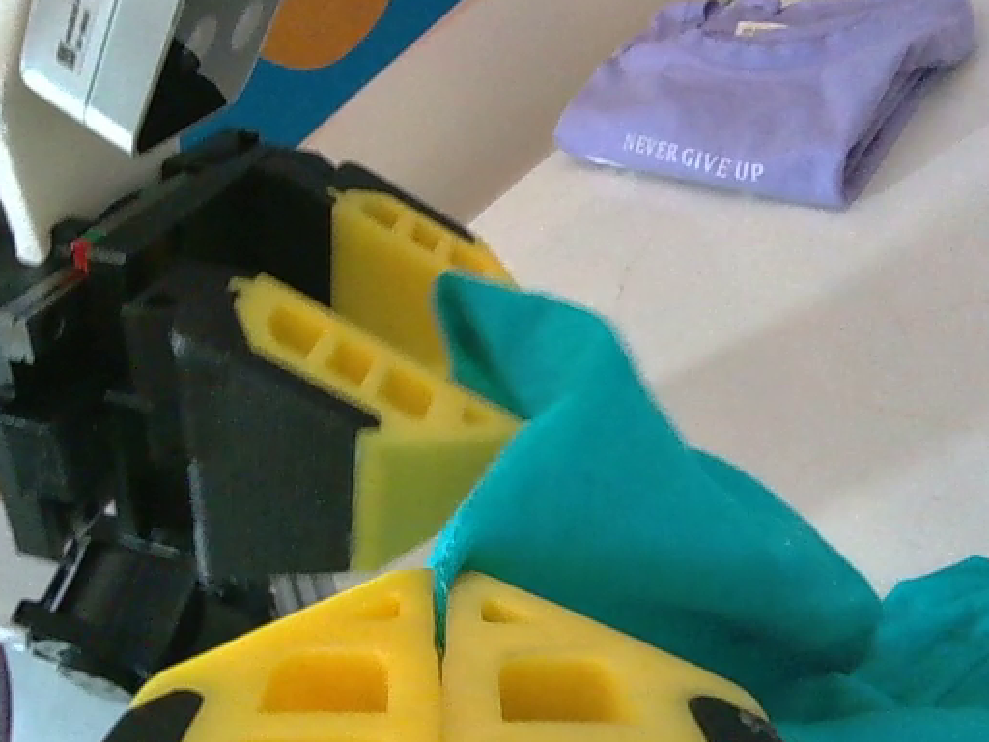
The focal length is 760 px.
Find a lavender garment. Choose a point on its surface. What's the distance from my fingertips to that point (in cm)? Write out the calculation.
Where the fingertips would meet: pixel (445, 609), depth ≈ 9.4 cm
Lavender garment: pixel (762, 97), depth ≈ 48.5 cm
Ahead = object depth - fingertip depth = 48.5 - 9.4 = 39.1 cm
Right of the fingertips ≈ 20.9 cm
Down from the fingertips ≈ -18.8 cm
Distance = sqrt(ahead^2 + right^2 + down^2) = sqrt(39.1^2 + 20.9^2 + (-18.8)^2) = 48.2 cm
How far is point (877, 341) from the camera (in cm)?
37.7
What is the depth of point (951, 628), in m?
0.270
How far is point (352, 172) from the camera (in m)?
0.189
